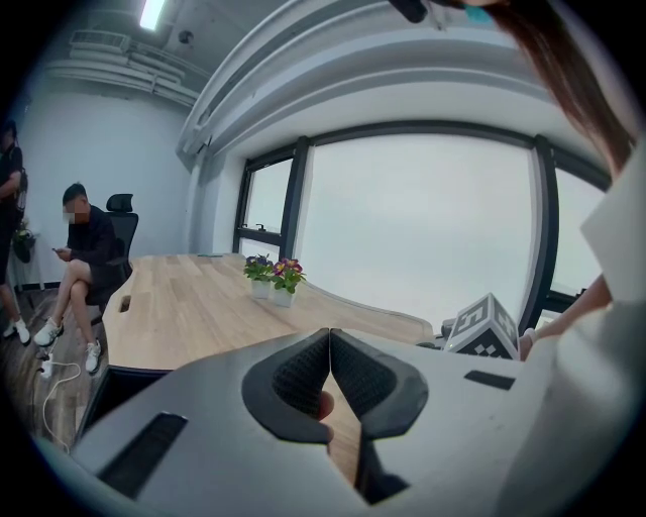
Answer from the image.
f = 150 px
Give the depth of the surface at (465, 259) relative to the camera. 0.651 m.
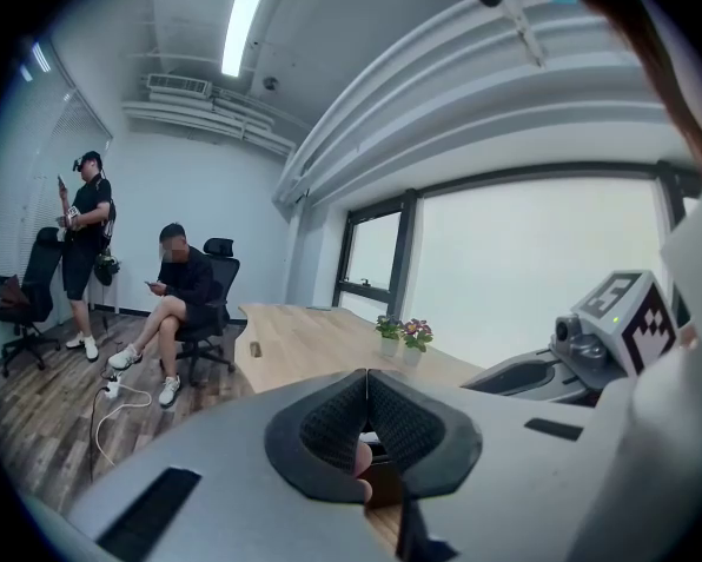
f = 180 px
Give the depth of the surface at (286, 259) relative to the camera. 2.312 m.
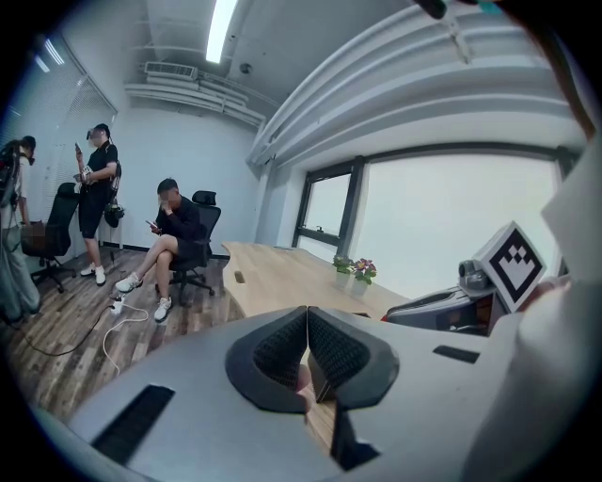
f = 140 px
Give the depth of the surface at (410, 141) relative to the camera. 0.796 m.
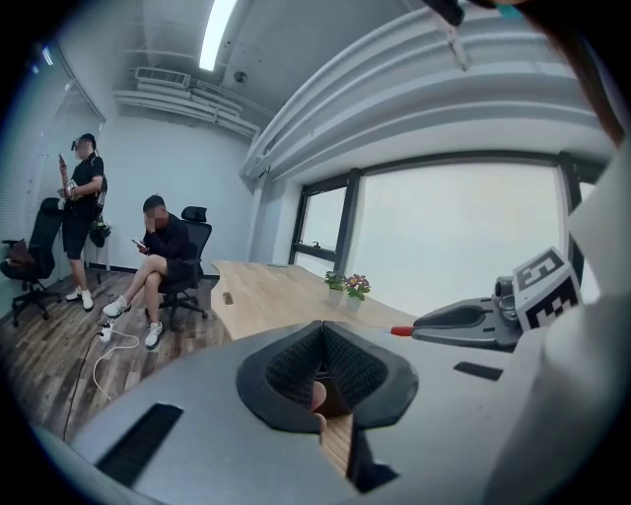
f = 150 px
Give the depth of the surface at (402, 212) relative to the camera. 1.051 m.
